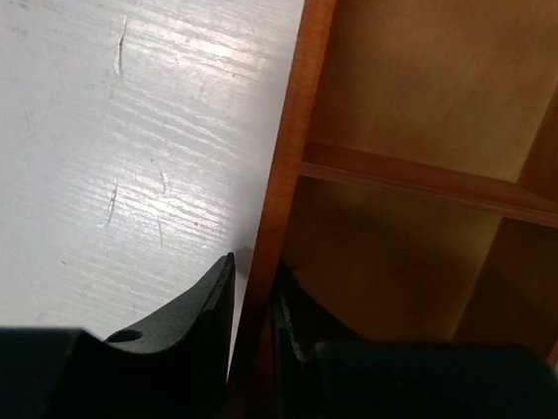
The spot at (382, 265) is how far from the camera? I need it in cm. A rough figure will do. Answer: Looks like 15 cm.
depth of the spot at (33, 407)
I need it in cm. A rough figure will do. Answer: I'd estimate 3 cm.
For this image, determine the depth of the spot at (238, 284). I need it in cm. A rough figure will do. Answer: About 16 cm.
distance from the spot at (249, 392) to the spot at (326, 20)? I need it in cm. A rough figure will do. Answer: Estimated: 11 cm.
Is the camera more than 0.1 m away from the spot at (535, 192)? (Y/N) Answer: Y
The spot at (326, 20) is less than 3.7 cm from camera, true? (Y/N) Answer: N
